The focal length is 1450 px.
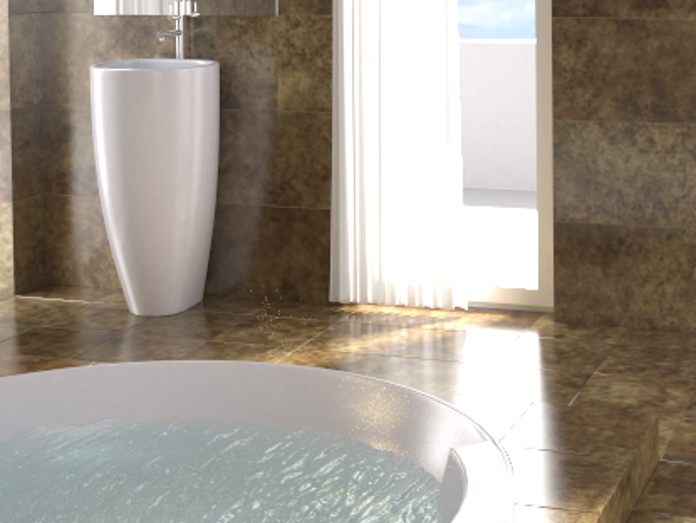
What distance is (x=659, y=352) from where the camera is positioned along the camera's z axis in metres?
4.77

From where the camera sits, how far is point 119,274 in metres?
5.42

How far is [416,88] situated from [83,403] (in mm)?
1713

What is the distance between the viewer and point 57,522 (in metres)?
3.45

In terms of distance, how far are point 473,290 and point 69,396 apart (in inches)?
69.8

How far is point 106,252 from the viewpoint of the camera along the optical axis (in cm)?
583

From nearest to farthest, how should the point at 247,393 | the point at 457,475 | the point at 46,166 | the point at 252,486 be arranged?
the point at 457,475
the point at 252,486
the point at 247,393
the point at 46,166

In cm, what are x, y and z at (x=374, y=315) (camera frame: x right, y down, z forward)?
(10, 18, 533)

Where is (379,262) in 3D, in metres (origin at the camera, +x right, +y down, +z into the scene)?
(0.12, 0.00, 5.32)

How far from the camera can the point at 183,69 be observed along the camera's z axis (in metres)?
5.14

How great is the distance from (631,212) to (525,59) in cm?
282

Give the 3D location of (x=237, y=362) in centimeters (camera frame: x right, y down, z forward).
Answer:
(-30, 26, 412)

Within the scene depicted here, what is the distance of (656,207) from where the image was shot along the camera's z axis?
4.94m

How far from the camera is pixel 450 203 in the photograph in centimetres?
517

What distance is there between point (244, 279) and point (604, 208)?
4.68 ft

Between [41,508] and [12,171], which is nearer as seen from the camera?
[41,508]

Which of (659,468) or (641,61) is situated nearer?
(659,468)

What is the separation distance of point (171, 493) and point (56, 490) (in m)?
0.28

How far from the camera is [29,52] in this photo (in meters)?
5.70

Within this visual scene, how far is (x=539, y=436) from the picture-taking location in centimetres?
371

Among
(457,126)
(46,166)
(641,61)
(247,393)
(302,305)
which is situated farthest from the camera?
(46,166)

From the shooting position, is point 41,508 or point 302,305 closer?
point 41,508

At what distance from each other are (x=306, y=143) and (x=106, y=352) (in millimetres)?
1033
